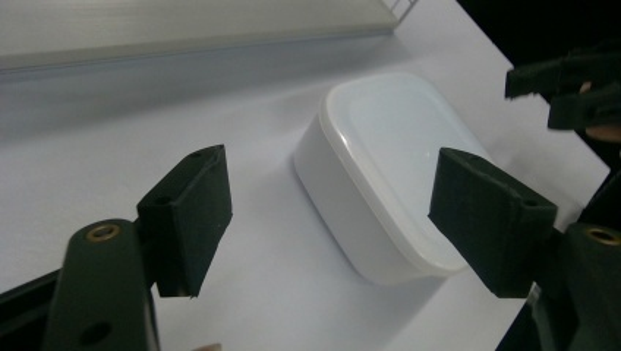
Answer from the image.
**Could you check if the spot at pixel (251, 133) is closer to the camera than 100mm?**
No.

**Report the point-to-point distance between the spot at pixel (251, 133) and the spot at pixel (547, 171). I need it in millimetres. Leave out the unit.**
363

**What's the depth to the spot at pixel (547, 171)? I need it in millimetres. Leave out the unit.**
380

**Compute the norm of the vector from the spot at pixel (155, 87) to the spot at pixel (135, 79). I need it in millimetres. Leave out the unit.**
13

